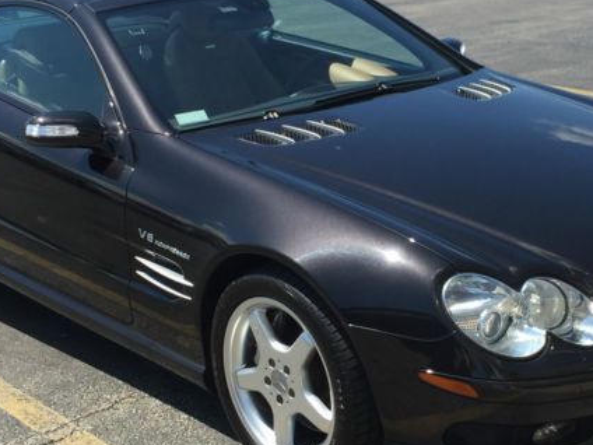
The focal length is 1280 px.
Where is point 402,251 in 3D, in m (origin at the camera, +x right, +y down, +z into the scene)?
(0.30, 0.08, 3.57)

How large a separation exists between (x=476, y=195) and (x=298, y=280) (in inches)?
24.1

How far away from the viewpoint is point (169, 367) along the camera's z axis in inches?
170

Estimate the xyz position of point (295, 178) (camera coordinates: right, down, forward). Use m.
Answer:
(0.00, -0.14, 3.98)

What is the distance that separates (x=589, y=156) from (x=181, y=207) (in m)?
1.36

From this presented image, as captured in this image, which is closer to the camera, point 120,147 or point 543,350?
point 543,350

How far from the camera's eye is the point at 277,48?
4925 mm

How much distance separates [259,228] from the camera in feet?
12.6

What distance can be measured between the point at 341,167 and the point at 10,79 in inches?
67.6

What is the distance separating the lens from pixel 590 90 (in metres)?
9.52

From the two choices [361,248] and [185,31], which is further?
[185,31]

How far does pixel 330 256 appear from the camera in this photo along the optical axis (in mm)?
3647

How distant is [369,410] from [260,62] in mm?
1665

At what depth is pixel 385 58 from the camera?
5.14m

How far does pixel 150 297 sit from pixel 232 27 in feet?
3.89

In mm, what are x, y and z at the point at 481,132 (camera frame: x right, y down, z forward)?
(638, -311, 4378)

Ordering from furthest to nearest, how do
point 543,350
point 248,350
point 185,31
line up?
point 185,31, point 248,350, point 543,350

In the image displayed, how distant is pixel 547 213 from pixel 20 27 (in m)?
2.45

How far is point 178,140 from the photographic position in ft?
14.1

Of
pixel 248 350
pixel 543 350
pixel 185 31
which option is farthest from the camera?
pixel 185 31

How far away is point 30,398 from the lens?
4730 millimetres

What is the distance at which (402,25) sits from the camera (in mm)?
5433

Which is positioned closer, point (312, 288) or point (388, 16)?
point (312, 288)
